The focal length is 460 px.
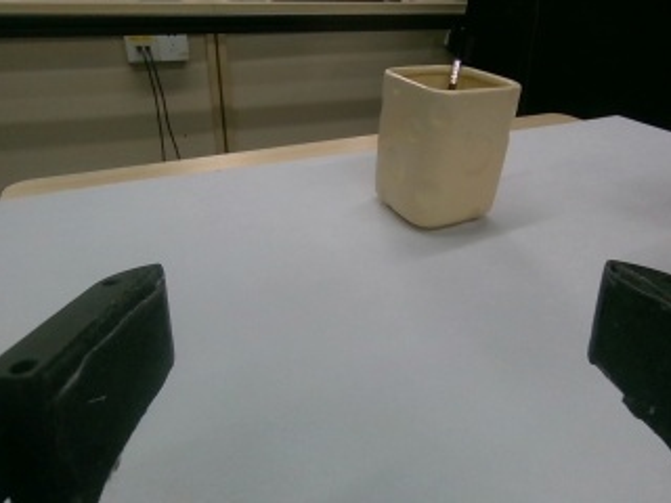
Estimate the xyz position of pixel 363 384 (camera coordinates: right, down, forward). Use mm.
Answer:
(14, 66, 226)

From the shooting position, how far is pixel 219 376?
0.227 m

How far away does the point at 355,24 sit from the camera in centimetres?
116.0

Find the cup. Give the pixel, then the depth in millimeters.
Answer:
[447,143], 315 millimeters

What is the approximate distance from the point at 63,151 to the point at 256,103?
61.2cm

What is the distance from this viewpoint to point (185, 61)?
1.367 metres

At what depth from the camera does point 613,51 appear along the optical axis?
118.0 cm

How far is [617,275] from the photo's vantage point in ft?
0.277

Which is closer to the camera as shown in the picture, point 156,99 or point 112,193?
point 112,193

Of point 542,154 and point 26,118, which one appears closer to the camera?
point 542,154

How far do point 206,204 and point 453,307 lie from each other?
0.730ft

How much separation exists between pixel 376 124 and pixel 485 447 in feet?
5.668

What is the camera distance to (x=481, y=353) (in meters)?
0.248

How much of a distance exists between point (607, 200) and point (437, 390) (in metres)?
0.306

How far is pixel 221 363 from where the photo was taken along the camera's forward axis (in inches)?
9.23

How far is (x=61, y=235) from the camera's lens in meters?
0.337

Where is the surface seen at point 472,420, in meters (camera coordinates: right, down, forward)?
(0.064, 0.078, 0.210)

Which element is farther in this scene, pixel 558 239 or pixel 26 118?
pixel 26 118
